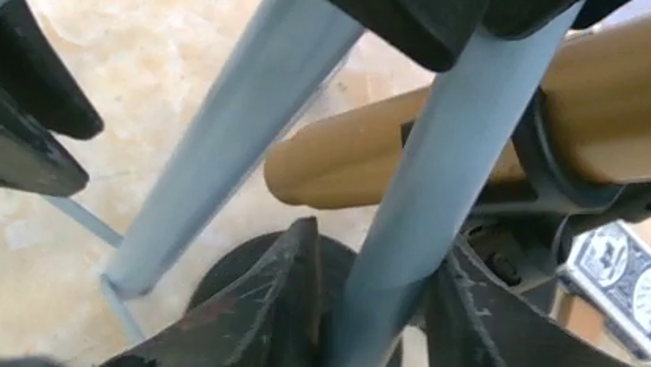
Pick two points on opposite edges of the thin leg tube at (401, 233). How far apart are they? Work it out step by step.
Real size ≈ 1.3 cm
Edges: (373, 218), (442, 256)
Size in the image = √((442 − 373)² + (256 − 218)²) = 79 px
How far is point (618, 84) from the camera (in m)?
0.134
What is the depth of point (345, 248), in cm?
37.0
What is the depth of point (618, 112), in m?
0.135
